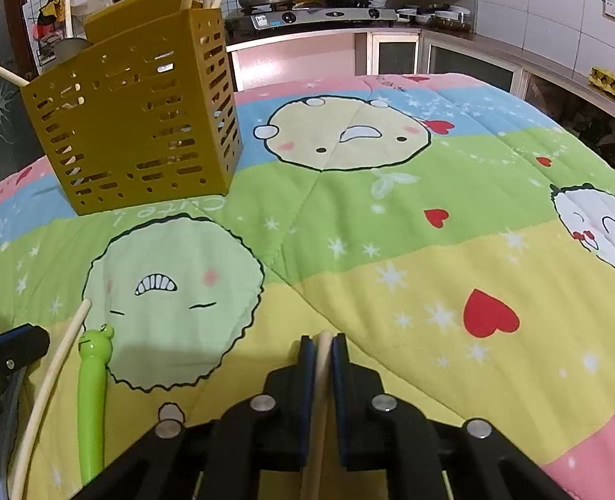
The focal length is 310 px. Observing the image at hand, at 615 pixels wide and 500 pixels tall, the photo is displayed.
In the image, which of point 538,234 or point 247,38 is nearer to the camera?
point 538,234

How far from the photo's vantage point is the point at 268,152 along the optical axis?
0.239m

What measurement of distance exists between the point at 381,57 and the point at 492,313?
1393 millimetres

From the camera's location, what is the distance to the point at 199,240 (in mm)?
173

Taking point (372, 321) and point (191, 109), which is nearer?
point (372, 321)

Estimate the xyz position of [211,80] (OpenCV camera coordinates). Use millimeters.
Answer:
(-63, -111, 174)

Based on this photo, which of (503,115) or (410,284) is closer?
(410,284)

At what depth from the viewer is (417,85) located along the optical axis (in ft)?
1.063

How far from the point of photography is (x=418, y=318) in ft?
0.406

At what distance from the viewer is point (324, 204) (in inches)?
7.23

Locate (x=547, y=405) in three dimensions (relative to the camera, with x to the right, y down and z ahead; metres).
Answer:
(0.097, 0.062, 0.085)

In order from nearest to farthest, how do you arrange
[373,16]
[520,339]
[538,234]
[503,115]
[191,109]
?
[520,339], [538,234], [191,109], [503,115], [373,16]

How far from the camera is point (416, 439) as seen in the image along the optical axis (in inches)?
2.27

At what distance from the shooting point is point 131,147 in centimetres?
18.2

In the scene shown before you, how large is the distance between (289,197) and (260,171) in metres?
0.042

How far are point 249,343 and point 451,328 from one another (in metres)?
0.087

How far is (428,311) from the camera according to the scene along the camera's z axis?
12.5 centimetres

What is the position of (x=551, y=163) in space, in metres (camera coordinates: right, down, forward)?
(0.201, -0.075, 0.190)

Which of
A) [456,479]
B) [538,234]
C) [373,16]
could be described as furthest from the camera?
[373,16]

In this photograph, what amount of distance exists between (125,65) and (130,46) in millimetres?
13

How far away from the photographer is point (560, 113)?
94.3cm

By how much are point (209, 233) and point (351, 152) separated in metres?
0.117

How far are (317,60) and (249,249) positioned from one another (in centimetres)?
119.7
